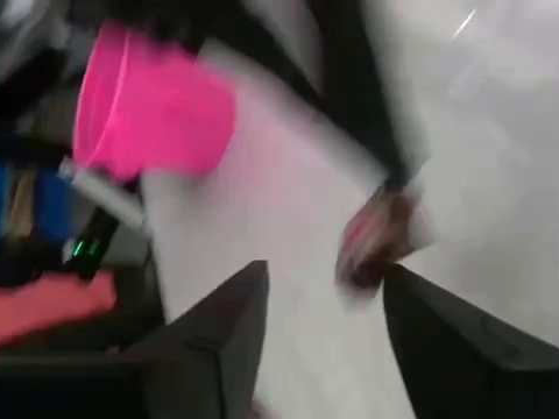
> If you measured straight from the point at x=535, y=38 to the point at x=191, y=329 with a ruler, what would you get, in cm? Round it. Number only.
21
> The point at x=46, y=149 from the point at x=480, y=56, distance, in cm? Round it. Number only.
51
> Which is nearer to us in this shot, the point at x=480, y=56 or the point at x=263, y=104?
point at x=480, y=56
